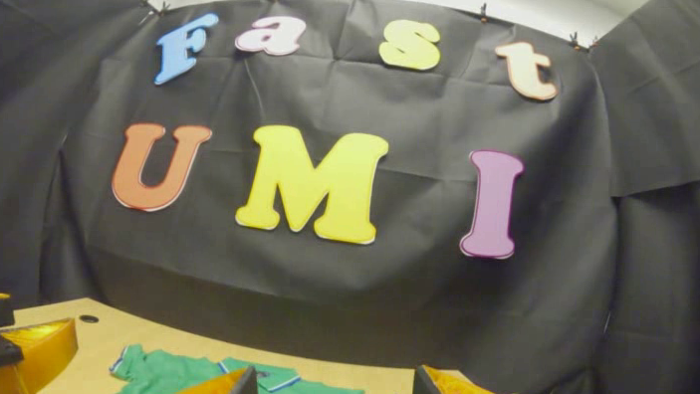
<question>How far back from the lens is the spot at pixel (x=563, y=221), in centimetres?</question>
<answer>I'd say 76.6 centimetres.</answer>
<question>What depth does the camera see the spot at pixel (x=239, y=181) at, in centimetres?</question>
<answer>80.4 centimetres from the camera.</answer>
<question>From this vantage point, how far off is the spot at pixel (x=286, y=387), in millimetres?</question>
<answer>I'd say 519 millimetres.</answer>
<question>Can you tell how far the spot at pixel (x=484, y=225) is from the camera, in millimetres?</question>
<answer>I'd estimate 757 millimetres.</answer>
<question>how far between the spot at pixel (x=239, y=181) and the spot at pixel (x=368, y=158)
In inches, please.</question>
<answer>It comes to 13.5 inches.</answer>
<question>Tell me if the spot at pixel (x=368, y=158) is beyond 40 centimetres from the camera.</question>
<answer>Yes</answer>
